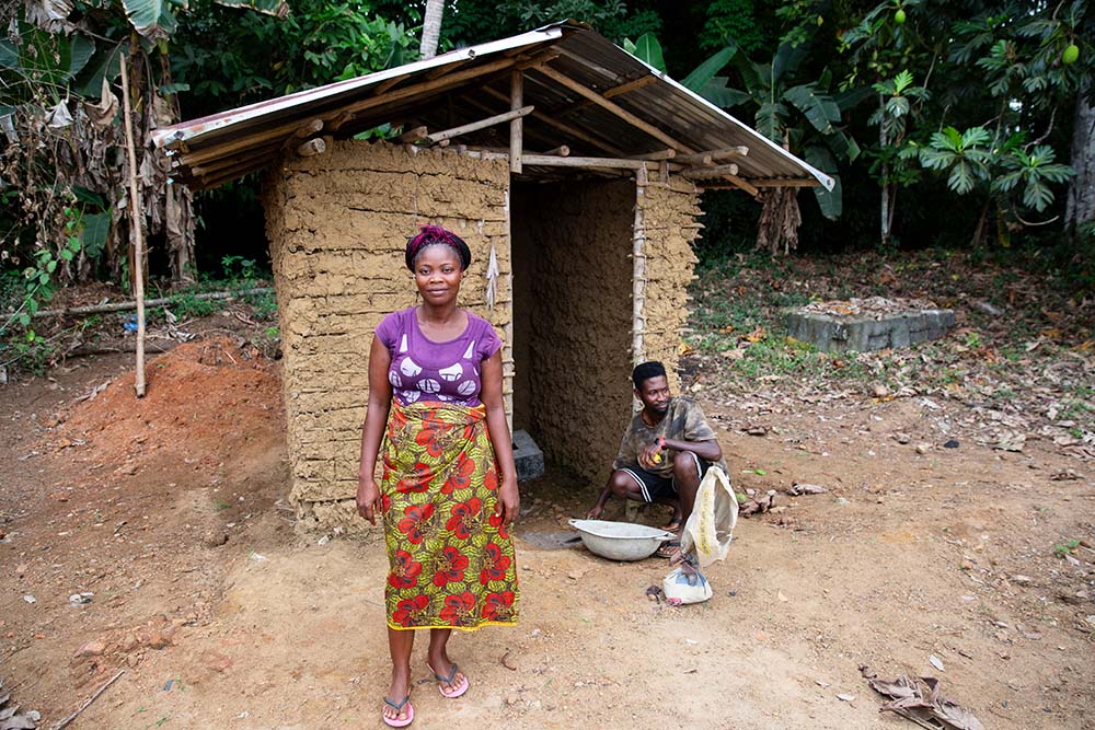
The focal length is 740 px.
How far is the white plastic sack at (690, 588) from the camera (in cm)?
350.2
